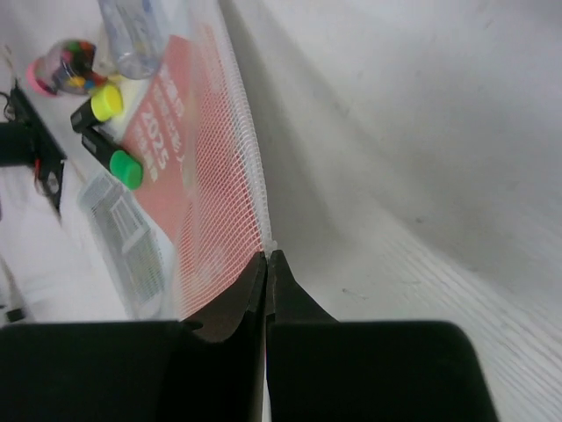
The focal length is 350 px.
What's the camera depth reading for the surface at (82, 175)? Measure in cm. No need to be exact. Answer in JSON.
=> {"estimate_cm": 41}
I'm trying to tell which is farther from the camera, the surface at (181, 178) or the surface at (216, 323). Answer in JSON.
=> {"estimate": "surface at (181, 178)"}
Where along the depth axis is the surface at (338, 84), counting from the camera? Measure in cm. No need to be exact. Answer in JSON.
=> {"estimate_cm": 17}
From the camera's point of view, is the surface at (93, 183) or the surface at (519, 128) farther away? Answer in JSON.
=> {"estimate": "surface at (93, 183)"}
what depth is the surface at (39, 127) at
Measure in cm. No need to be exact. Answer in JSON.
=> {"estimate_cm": 47}
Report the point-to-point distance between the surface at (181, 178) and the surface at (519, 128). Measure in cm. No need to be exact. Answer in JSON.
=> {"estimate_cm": 21}
